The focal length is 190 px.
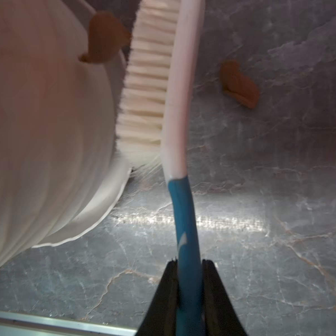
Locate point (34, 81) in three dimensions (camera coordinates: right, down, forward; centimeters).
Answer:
(-5.4, -3.3, 8.4)

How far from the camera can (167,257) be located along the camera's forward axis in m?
0.186

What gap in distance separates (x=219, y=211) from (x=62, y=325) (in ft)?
0.721

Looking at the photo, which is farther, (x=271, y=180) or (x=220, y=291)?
(x=271, y=180)

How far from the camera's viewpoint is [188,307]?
0.227ft

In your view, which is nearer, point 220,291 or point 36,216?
point 220,291

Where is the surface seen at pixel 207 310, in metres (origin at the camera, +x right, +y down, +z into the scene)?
(0.014, 0.046, 0.065)

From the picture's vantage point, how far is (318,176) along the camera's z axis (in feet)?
0.471

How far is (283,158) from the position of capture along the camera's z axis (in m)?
0.149

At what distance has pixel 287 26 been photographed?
0.135m

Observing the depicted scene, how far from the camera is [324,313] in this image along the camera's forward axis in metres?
0.157

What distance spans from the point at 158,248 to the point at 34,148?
5.40 inches

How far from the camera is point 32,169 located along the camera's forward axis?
8.9 centimetres

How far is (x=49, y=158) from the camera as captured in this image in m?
0.096

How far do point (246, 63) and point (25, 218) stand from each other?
172mm

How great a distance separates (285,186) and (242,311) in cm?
12.0

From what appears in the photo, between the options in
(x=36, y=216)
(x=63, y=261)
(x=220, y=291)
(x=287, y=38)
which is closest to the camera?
(x=220, y=291)
